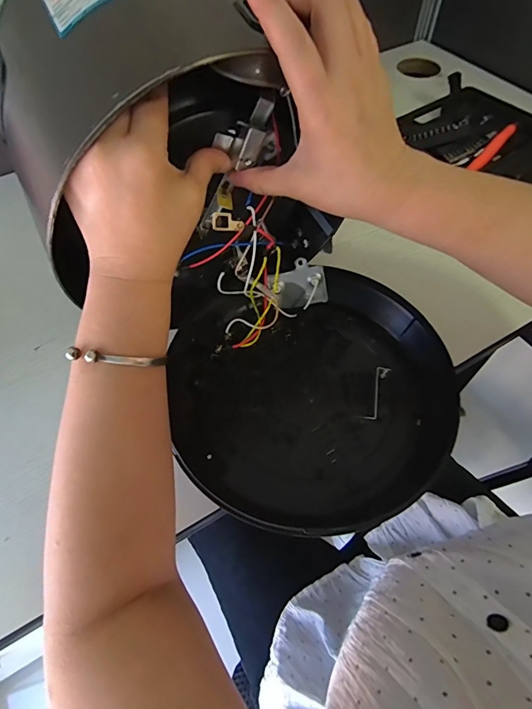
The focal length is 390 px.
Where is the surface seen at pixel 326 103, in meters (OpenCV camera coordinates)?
(0.034, -0.141, 0.217)

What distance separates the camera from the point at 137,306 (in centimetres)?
23.7

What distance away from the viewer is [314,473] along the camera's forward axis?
33.1 cm

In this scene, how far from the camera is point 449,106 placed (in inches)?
24.36

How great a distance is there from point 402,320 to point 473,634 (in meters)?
0.259

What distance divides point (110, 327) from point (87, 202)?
0.073m

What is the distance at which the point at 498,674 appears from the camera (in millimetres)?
206

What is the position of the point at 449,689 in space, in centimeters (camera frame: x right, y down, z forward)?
(9.0, 16.4, 18.9)

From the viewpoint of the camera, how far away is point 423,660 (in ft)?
0.687

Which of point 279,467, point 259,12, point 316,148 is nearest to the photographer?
point 259,12

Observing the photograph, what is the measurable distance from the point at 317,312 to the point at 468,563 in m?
0.254

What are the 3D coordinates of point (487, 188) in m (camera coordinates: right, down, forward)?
(0.148, -0.111, 0.259)

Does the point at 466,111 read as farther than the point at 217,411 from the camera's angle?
Yes

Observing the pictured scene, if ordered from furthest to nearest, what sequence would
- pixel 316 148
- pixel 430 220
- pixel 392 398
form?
pixel 392 398 > pixel 430 220 > pixel 316 148

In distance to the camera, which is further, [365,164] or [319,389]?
[319,389]

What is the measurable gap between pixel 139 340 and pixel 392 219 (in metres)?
0.186

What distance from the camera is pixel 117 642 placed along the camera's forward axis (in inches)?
7.47

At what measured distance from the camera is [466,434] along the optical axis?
2.606 feet

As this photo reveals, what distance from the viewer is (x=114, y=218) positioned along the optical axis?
225 millimetres

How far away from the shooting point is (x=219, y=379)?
0.376 meters

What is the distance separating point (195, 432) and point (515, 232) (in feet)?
0.964

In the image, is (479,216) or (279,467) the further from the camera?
(279,467)

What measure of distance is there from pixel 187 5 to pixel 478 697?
416mm
